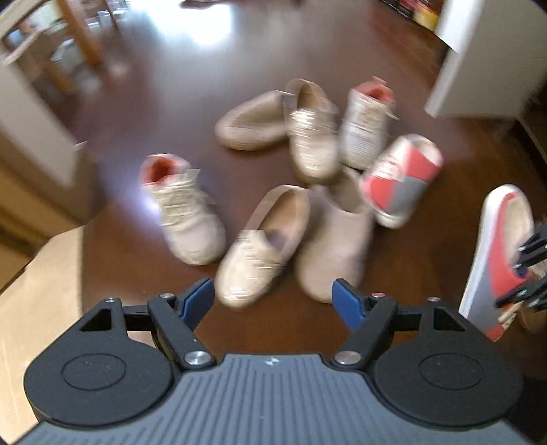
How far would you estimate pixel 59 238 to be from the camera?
483 millimetres

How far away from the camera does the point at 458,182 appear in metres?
0.498

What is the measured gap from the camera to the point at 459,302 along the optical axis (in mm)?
397

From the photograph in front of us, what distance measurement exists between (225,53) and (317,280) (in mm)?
794

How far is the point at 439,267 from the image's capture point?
0.427 meters

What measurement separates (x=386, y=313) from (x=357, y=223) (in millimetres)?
331

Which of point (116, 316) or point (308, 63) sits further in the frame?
point (308, 63)

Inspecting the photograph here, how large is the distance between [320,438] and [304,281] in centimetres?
37.6

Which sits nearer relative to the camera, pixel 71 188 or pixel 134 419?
pixel 134 419

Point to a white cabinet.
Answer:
(479,68)

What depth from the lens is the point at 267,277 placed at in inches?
15.11

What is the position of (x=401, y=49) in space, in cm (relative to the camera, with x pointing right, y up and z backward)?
(48.7, 68.1, -72.8)

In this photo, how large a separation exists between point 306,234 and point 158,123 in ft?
1.675

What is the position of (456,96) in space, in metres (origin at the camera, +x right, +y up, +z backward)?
(0.375, 0.267, -0.381)

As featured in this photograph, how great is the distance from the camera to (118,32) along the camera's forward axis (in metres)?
1.024

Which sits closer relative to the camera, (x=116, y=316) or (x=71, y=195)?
(x=116, y=316)

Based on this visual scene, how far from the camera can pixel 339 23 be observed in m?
0.814

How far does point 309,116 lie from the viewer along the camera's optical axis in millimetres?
444
